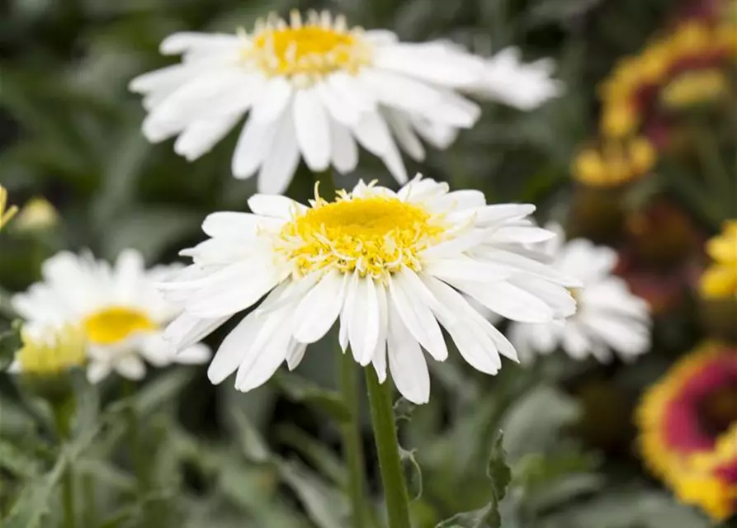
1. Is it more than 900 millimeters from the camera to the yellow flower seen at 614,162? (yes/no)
No.
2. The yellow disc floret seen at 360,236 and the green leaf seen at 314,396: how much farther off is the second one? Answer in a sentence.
Subtracting the depth of the yellow disc floret seen at 360,236 from that of the green leaf seen at 314,396 gives 47 millimeters.
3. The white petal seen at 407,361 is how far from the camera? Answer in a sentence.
In this image, the depth of the white petal seen at 407,361 is roughly 262 millimeters.
